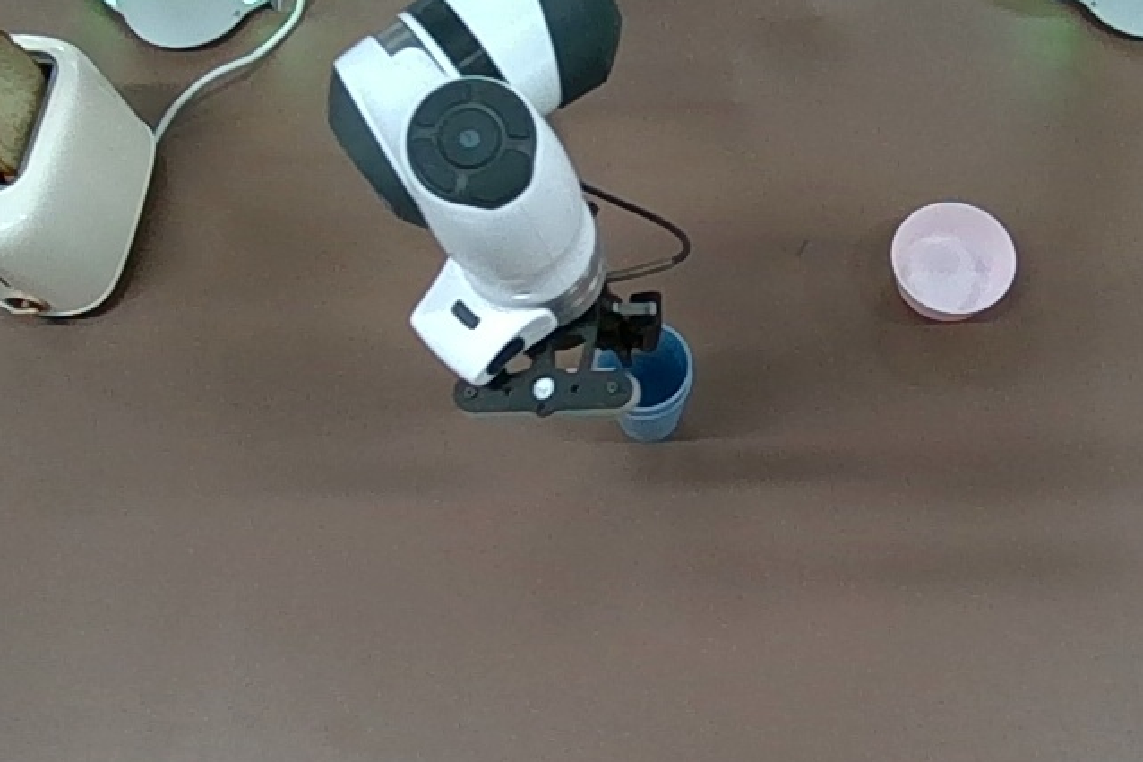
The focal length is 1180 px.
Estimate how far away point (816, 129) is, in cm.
124.9
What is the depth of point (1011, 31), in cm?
129.1
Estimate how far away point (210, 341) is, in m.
1.18
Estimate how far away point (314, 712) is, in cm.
104.9
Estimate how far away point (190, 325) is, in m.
1.19
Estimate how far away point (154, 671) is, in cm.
106.6
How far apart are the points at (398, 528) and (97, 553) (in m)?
0.28
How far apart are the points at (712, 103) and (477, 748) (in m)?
0.69
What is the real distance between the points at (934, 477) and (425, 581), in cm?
48.4
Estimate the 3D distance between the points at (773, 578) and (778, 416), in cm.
15.7
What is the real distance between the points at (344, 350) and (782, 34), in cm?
57.7
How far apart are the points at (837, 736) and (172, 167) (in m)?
0.89
